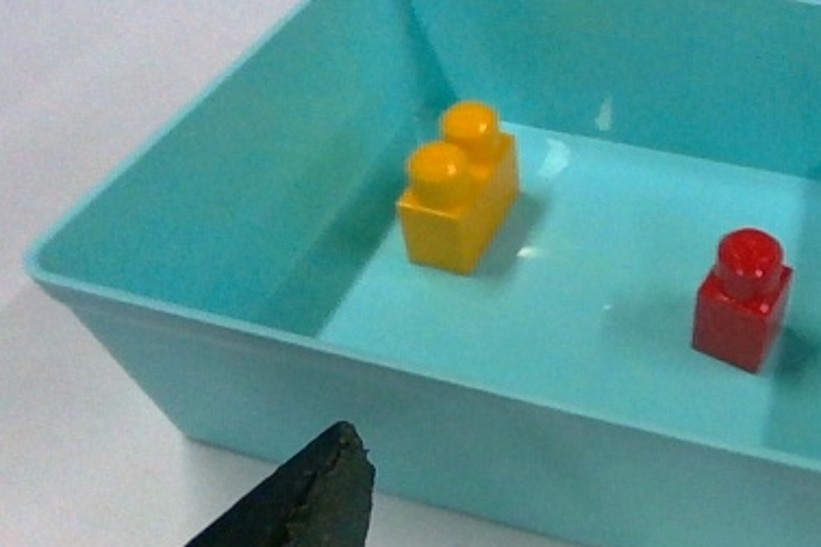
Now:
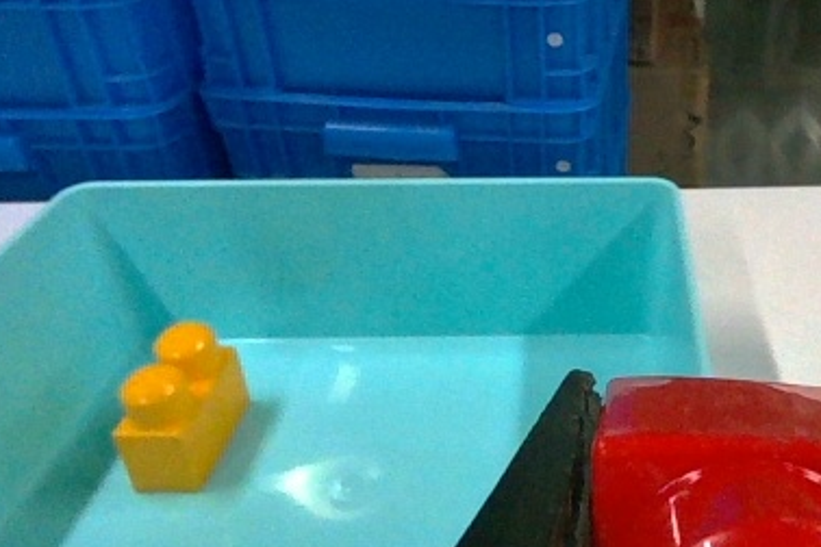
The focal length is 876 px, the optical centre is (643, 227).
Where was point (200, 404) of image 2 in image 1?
[478, 189]
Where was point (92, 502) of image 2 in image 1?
[370, 262]
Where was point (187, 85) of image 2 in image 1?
out of view
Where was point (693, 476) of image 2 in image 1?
moved
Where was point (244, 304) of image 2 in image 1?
[523, 89]
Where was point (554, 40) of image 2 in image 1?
out of view
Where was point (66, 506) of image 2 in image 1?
[347, 261]
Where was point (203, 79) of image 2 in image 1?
out of view
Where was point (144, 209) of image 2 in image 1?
out of view
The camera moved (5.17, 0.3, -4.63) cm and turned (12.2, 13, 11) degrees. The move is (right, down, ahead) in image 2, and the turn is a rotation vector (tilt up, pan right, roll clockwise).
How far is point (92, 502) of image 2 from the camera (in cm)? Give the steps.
Match in image 1: (370, 262)
Lens distortion: small
Corrected for the turn = (370, 262) rotated by (-12.2, -13, -11) degrees = (148, 549)
Parallax in x = 148 - 92 = 56 px
Pixels from centre = 148 - 643 = -495 px
Depth = (focal length · move right - pixels from centre · move ahead) / parallax = (876 · 5.17 - (-495) · (-4.63)) / 56 = (4528.92 - 2291.85) / 56 = 2237.07 / 56 = 39.9 cm
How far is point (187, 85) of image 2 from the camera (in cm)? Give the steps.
Match in image 1: out of view, so can't triangulate
Depth ≈ 67.9 cm
